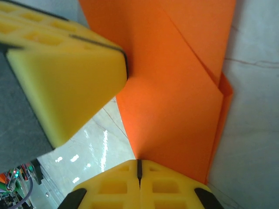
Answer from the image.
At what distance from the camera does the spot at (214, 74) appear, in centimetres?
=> about 5.1 centimetres
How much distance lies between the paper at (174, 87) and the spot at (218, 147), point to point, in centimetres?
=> about 2.7 centimetres
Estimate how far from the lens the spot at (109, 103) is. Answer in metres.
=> about 0.098 metres
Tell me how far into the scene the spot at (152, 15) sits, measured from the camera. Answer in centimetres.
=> about 5.7 centimetres
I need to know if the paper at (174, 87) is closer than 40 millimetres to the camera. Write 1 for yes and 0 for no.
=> 0
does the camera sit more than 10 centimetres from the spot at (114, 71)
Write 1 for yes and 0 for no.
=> 0
